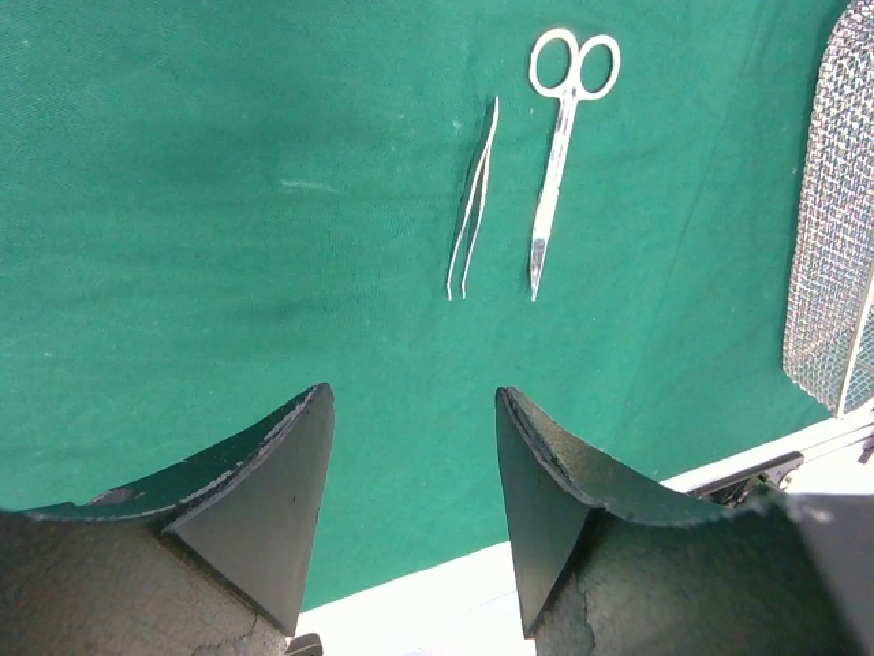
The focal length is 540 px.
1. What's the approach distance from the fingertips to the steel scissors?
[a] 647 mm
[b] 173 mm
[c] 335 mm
b
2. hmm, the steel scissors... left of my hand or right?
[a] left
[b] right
b
